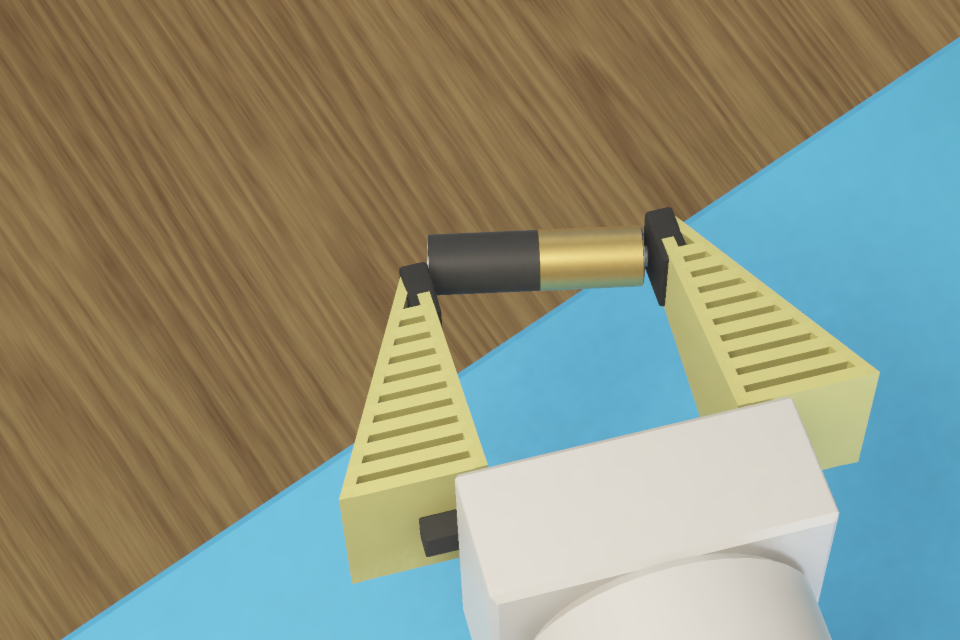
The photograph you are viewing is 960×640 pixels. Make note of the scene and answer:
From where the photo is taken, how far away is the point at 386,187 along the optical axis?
1.50 metres

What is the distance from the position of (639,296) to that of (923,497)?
0.10 metres

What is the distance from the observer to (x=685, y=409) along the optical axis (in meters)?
0.61

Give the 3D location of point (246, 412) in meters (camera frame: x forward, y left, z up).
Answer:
(1.467, 0.161, -0.064)

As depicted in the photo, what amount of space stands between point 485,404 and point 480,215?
0.89m

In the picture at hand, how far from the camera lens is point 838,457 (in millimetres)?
480

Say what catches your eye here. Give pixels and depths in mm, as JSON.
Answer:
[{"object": "battery", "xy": [537, 260], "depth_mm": 488}]

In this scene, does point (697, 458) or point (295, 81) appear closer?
point (697, 458)

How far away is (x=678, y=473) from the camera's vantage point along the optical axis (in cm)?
42.8

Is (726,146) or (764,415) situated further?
(726,146)

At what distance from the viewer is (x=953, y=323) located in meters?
0.61

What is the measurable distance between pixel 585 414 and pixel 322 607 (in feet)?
0.30

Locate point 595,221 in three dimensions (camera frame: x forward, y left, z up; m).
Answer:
(1.493, -0.081, 0.069)

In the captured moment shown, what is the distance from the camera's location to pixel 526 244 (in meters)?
0.49

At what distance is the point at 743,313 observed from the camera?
46.9cm

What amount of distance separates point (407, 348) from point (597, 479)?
6.2 cm

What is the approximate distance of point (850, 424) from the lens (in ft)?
1.54

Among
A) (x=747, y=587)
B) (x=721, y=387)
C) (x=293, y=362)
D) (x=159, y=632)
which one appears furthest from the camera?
(x=293, y=362)
